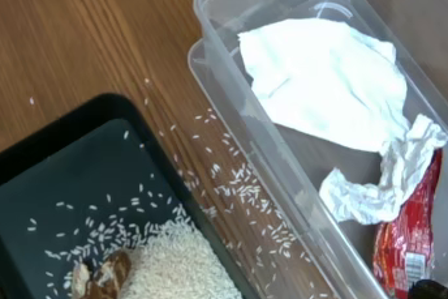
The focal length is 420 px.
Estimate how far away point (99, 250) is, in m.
0.365
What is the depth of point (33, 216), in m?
0.371
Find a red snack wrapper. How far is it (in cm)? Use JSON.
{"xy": [403, 257], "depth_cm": 34.3}
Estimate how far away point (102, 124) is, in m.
0.392
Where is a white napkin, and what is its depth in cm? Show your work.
Pixel: (330, 85)
Opposite edges: (293, 20), (404, 201)
Apparent size = √((404 - 293)² + (201 - 20)²) = 212 px
True size ≈ 19.4 cm
Distance from the camera = focal length × true size / apparent size = 420 × 19.4 / 212 = 38.4 cm
